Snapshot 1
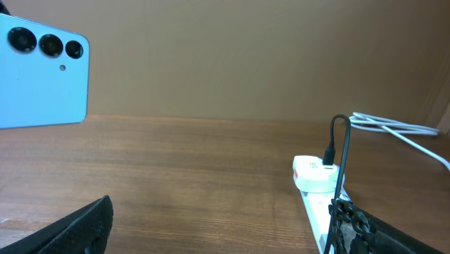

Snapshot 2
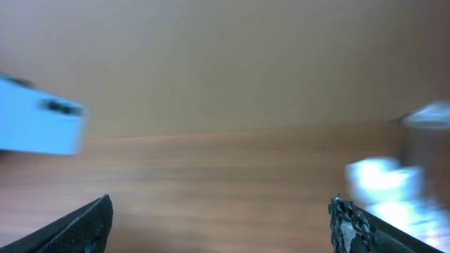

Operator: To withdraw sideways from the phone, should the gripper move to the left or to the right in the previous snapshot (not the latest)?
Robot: right
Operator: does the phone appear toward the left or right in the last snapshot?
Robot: left
